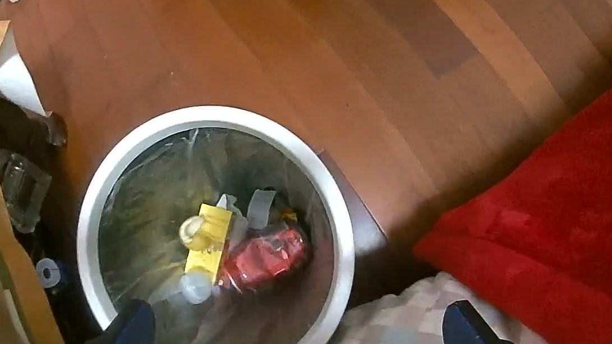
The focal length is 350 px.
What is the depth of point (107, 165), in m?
0.278
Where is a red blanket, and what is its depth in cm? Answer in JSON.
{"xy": [588, 244], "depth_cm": 18.0}
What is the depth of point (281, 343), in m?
0.305
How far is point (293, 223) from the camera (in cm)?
47.6
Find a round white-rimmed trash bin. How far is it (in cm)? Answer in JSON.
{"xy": [196, 153], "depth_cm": 33.5}
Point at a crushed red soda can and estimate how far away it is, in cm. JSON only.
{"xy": [280, 249], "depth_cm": 43.8}
